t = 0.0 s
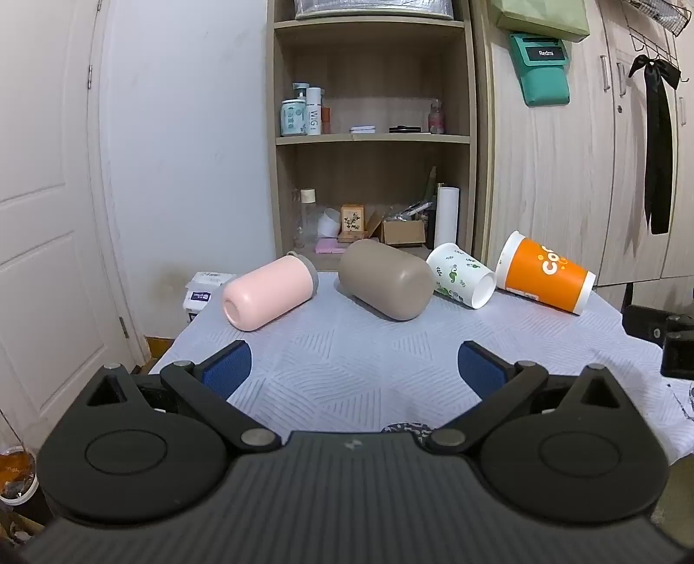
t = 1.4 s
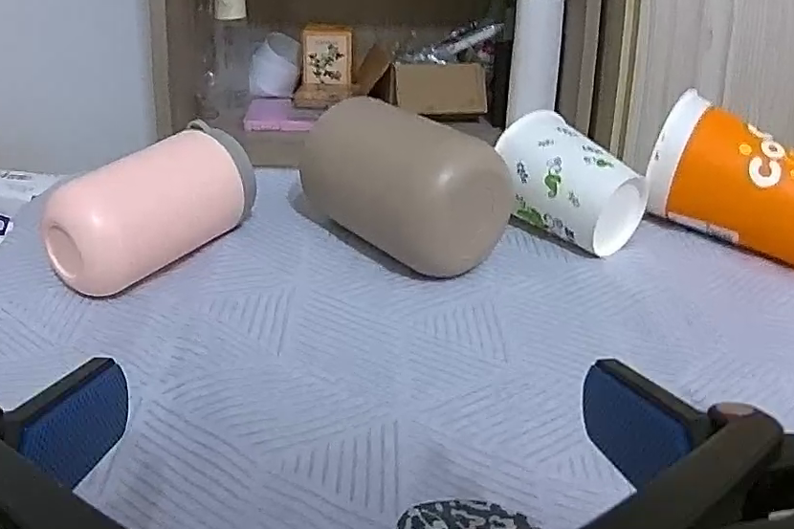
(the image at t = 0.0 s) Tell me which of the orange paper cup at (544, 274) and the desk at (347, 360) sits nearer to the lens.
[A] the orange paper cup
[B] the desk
[B] the desk
